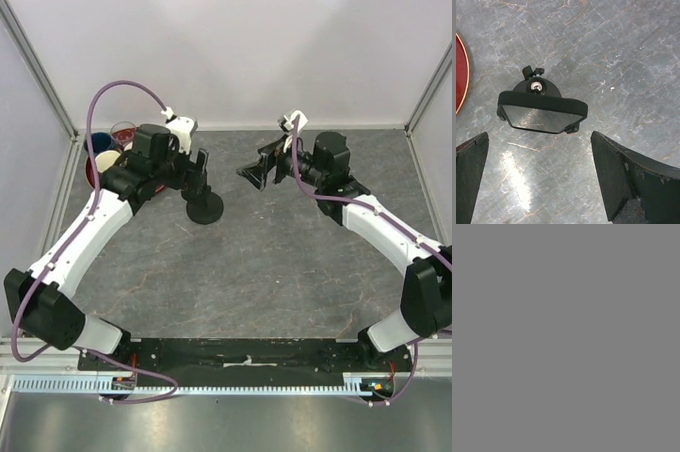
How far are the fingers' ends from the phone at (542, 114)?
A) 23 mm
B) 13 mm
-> A
